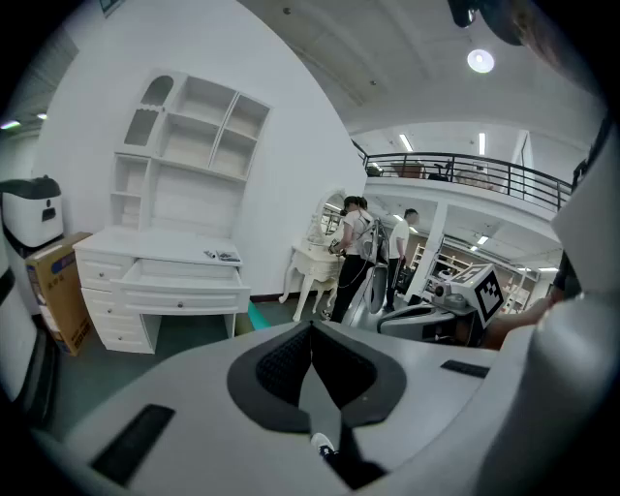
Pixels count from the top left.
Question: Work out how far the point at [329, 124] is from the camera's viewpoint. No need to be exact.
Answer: 1.5 metres

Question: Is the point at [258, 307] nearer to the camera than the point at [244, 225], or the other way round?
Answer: the point at [244, 225]

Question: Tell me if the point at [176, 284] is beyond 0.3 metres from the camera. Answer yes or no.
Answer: yes

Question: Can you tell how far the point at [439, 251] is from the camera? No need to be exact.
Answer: 2.7 metres

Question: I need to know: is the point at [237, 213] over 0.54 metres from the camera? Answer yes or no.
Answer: yes

